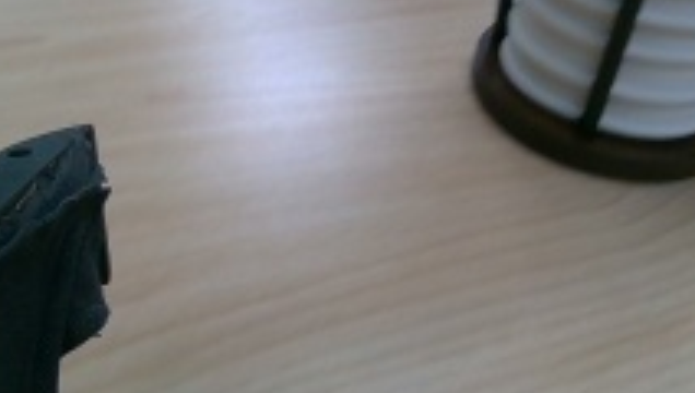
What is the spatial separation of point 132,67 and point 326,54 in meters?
0.08

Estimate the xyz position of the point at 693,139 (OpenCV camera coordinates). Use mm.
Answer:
(124, -21, 255)

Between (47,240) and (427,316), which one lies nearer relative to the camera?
(47,240)

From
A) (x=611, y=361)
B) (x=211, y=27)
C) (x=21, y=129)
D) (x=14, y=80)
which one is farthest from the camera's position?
(x=211, y=27)

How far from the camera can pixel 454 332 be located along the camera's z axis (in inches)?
7.91

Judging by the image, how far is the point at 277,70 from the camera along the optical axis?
290 mm

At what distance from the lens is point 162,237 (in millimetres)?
218

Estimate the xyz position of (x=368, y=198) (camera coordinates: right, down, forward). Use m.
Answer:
(0.007, 0.000, 0.239)

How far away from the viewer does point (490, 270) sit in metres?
0.22

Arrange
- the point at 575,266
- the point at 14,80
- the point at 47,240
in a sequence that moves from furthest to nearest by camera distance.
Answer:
1. the point at 14,80
2. the point at 575,266
3. the point at 47,240

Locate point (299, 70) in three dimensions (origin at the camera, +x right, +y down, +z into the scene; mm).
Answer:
(-20, -52, 292)

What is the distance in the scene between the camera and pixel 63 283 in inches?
3.35

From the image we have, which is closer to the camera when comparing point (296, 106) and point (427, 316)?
point (427, 316)

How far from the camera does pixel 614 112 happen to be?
0.814ft

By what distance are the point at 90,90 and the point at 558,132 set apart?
6.92 inches

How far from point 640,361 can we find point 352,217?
93 mm

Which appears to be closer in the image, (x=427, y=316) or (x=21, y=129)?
(x=427, y=316)

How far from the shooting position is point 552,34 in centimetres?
24.7

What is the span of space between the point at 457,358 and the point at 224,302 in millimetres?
66

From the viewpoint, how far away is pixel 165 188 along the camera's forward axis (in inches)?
9.21

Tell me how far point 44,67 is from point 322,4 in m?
0.13

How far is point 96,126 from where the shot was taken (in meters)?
0.26

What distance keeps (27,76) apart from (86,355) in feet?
0.45
